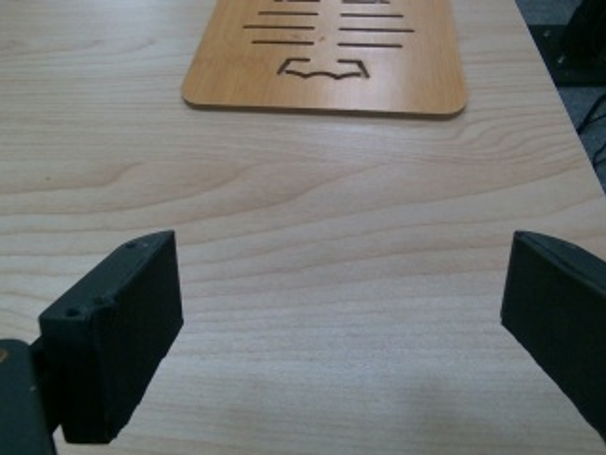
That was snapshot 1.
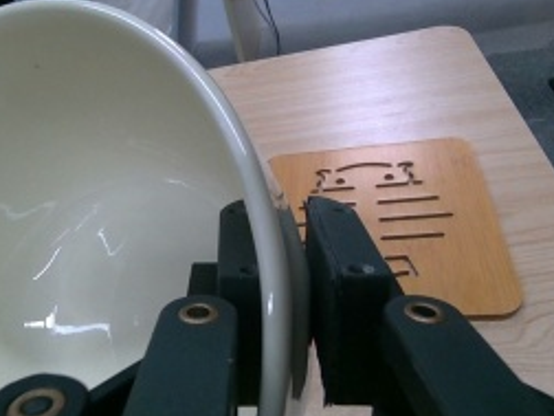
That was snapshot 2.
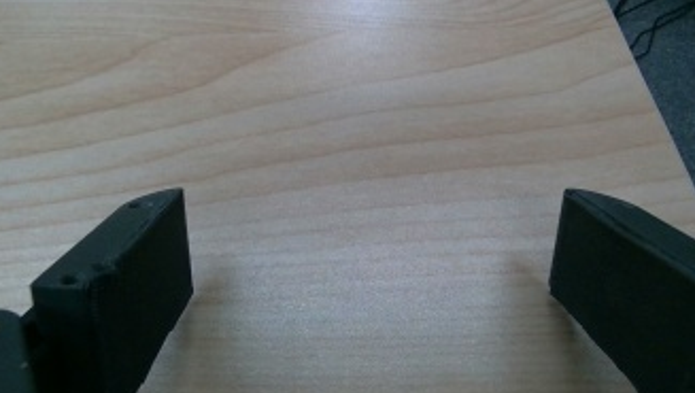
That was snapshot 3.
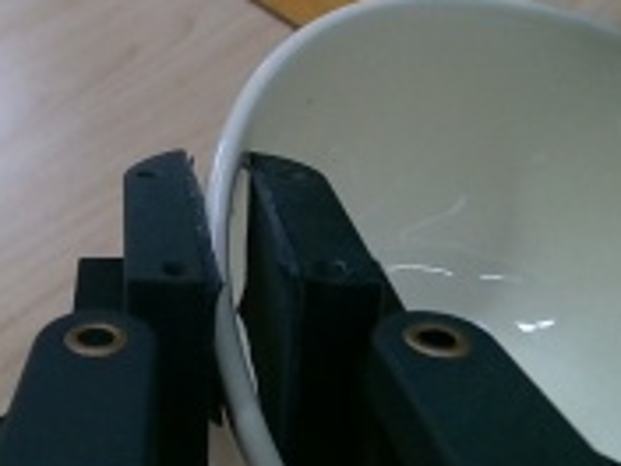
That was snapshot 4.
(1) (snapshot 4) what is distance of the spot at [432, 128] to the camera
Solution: 17.6 cm
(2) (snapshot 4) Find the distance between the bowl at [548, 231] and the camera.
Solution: 18.6 cm
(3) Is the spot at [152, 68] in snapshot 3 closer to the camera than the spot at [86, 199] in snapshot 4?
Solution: Yes
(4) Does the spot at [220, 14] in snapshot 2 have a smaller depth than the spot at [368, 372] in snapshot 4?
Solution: No
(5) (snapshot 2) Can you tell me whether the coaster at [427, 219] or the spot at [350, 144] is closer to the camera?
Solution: The coaster at [427, 219]
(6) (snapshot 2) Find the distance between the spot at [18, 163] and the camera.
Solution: 17.3 cm
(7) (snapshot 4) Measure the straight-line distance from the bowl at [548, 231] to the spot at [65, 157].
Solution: 19.0 cm
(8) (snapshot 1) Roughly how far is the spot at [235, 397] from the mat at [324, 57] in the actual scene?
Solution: 17.1 cm
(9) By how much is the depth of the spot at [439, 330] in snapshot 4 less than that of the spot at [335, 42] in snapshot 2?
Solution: 179.3 cm
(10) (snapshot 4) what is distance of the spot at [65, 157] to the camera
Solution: 29.8 cm
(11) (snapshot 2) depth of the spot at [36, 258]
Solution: 17.9 cm
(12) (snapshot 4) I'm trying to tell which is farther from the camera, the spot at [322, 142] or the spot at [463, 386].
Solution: The spot at [322, 142]
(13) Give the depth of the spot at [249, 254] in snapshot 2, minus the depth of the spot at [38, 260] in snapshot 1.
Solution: -7.5 cm
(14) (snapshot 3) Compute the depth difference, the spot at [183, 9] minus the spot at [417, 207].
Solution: 3.3 cm
